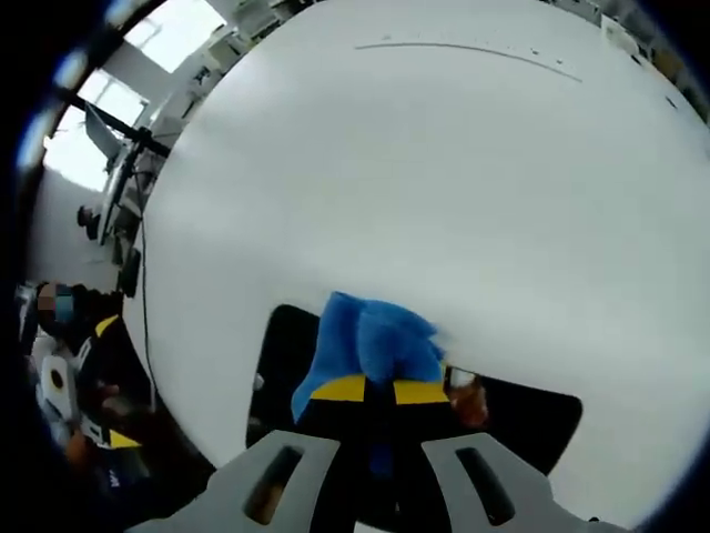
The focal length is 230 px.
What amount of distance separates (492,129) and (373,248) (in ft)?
0.45

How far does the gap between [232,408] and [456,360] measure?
199mm

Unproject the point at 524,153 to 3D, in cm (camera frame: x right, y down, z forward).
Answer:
(11.6, -8.8, 13.1)

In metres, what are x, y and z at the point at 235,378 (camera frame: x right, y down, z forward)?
(-0.119, 0.095, 0.168)

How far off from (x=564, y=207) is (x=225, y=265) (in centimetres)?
28.6

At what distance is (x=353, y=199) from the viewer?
0.536 feet

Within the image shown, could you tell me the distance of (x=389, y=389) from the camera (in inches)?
3.85

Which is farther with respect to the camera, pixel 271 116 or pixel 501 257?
pixel 271 116

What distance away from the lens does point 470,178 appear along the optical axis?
14.1 centimetres

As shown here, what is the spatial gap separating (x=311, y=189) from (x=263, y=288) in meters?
0.09

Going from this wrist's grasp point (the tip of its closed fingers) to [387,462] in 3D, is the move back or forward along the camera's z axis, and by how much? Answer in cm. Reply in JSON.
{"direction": "back", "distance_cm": 3.6}

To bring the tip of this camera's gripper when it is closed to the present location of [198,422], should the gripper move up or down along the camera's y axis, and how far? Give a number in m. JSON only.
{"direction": "down", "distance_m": 0.126}

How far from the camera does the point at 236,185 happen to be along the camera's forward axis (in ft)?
0.70

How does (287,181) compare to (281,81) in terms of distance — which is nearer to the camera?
(287,181)

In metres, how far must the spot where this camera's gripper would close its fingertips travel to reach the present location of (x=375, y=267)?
0.06

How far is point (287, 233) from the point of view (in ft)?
0.57

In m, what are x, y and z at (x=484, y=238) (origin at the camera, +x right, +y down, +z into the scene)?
(0.071, -0.020, 0.132)

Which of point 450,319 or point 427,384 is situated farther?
point 450,319

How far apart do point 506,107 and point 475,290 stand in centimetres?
16.5

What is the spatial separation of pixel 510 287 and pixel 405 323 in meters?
0.07

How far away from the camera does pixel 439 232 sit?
0.14 m

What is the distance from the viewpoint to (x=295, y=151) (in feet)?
0.64

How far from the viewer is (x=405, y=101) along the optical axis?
0.17 metres

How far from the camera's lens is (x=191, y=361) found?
192mm

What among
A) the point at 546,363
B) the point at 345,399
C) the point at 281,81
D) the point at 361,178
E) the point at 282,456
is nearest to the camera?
the point at 282,456

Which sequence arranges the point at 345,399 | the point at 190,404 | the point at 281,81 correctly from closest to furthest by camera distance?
the point at 345,399 < the point at 190,404 < the point at 281,81

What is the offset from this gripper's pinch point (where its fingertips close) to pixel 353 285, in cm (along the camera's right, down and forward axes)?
(-2.2, -4.6, 2.3)
